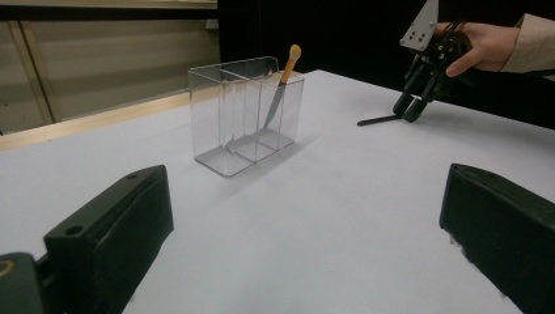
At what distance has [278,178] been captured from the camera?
12.05 inches

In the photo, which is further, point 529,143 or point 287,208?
point 529,143

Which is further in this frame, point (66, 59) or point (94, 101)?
point (94, 101)

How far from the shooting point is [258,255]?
21.4 centimetres

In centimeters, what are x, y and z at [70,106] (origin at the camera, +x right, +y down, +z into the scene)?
(-95.1, -23.1, 129.2)

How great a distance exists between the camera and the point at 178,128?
38.3 centimetres

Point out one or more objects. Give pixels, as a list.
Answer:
- clear divided box (245,114)

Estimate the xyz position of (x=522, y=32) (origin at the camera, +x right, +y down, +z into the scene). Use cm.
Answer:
(34.1, -17.3, 39.0)

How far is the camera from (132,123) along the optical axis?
38.7cm

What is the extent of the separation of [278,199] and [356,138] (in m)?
0.191

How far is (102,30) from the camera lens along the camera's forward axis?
1279 mm

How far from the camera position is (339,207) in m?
0.274

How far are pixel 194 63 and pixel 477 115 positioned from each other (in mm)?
1589

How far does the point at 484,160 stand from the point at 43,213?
505mm

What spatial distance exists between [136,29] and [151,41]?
94 millimetres

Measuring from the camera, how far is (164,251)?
209 mm

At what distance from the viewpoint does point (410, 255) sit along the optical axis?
0.752 ft

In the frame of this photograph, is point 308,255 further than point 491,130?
No
